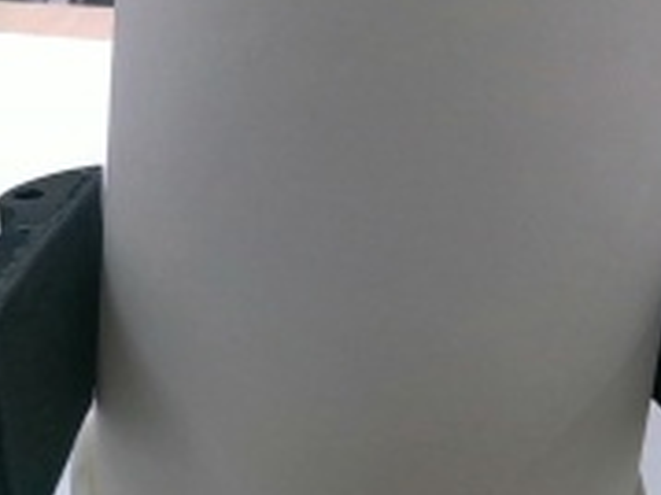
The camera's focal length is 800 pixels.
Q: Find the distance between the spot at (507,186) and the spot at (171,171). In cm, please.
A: About 3.0 centimetres
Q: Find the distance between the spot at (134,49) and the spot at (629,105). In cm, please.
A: About 4.4 centimetres
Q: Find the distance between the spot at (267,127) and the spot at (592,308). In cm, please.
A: About 3.4 centimetres
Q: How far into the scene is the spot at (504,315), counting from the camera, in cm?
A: About 7.0 centimetres
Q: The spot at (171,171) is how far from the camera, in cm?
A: About 7.2 centimetres
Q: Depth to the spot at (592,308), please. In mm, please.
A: About 74 millimetres
